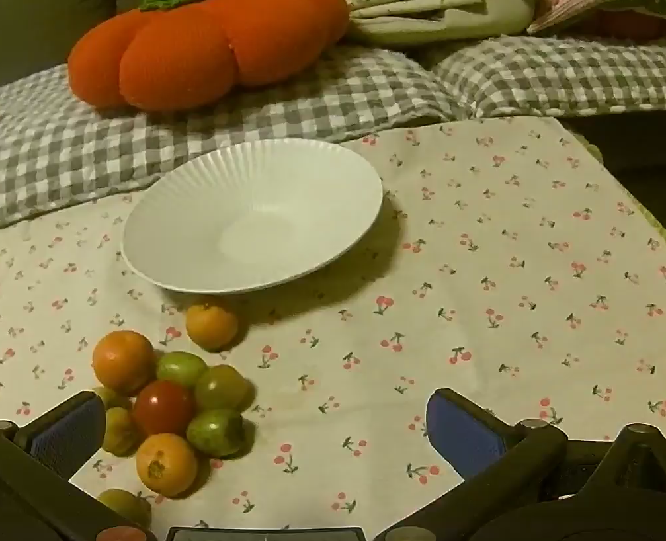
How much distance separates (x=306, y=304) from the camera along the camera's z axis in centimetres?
34.5

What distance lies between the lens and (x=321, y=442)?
0.263 meters

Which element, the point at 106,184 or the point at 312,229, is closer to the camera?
the point at 312,229

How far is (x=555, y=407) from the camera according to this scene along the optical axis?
0.261m

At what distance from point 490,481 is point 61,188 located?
0.538 m

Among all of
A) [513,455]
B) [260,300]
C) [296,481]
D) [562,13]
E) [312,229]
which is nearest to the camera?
[513,455]

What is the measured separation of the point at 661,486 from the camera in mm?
68

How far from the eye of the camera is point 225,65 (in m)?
0.470

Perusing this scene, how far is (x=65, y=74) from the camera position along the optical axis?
769mm

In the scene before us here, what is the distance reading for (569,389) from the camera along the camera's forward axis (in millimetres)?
267

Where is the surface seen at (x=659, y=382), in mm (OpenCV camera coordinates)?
(208, 68, 255)

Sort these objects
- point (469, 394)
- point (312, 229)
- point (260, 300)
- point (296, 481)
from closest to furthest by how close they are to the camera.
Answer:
point (296, 481), point (469, 394), point (260, 300), point (312, 229)

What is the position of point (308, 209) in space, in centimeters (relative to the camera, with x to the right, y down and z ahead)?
(-2.0, -5.2, 41.9)

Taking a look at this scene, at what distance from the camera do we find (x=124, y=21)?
0.499 m

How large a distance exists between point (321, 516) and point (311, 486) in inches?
0.75

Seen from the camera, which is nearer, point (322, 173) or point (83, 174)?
point (322, 173)

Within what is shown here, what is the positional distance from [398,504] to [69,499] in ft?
0.669

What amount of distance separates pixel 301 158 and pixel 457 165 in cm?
15.0

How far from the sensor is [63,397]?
303mm

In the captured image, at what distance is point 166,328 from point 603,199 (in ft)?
1.237

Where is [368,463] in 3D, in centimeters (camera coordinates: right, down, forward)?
(2.1, 10.3, 25.0)

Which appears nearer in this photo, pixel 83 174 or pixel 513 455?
pixel 513 455

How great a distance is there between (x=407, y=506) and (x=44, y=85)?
0.892 meters
